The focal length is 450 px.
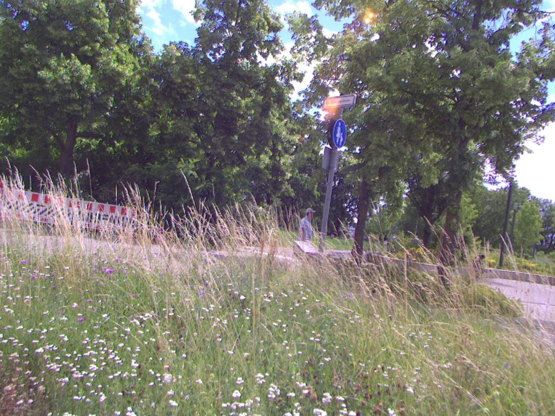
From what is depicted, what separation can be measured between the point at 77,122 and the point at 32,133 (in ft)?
17.6

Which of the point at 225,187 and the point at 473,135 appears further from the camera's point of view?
the point at 225,187

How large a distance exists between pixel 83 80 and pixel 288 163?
9153 mm

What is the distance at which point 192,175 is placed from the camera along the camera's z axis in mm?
17678

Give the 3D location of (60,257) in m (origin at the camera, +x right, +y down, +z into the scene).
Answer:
(-2.36, 0.52, 4.87)

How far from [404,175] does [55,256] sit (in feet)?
34.7

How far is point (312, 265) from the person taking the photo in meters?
5.32

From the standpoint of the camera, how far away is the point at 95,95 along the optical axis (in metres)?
16.1

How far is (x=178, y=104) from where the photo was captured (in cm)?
1734

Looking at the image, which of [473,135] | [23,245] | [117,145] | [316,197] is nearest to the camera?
[23,245]

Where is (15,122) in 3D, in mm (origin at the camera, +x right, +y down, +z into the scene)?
(-11725, -3695, 20042)

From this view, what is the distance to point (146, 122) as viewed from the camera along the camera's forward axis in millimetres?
17396

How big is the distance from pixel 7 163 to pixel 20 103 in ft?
16.4

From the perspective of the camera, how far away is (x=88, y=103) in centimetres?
1529

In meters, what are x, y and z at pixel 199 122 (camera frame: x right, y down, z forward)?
(-3.18, -3.33, 18.29)

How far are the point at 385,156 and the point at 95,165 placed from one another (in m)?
14.6

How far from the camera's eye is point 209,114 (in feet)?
65.4

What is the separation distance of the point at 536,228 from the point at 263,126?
33.9 m

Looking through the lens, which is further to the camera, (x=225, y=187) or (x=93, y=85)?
(x=225, y=187)

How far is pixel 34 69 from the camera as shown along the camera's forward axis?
15513mm

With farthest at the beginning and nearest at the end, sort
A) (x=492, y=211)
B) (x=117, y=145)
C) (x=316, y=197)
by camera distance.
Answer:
(x=492, y=211), (x=316, y=197), (x=117, y=145)

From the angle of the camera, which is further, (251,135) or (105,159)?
(105,159)

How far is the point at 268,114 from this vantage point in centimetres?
1958
